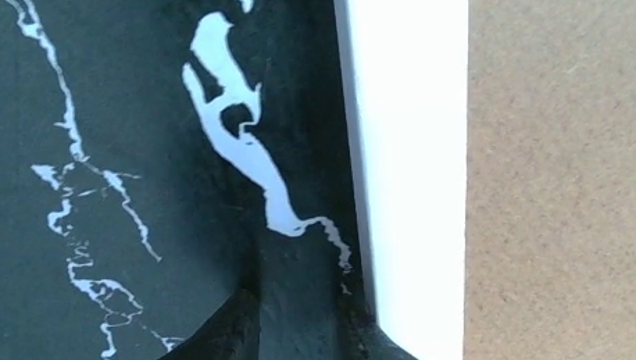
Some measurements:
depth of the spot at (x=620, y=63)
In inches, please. 4.8 in
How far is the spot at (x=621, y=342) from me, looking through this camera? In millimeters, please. 163 mm
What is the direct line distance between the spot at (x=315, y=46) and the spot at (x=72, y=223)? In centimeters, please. 6.6 cm
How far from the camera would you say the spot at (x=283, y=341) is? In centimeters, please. 15.4 cm
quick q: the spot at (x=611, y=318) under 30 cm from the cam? yes
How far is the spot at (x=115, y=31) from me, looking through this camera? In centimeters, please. 11.3 cm
